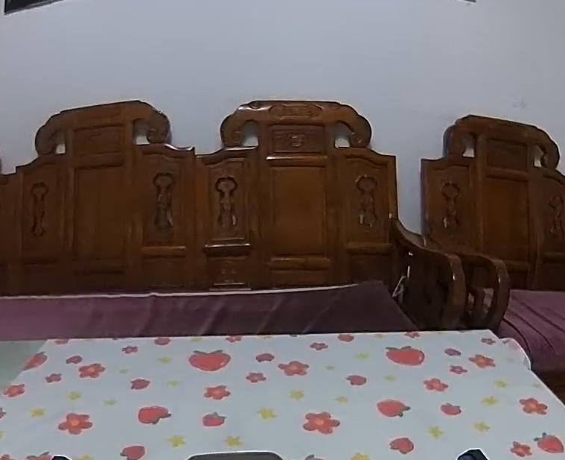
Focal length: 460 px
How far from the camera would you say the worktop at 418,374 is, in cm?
78.4 cm
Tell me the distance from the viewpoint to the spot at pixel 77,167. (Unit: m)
1.557 m
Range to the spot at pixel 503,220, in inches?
63.9 in
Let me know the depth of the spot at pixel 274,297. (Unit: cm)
146.8 cm
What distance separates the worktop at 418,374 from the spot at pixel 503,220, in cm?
107.9 cm
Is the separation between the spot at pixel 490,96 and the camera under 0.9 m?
No
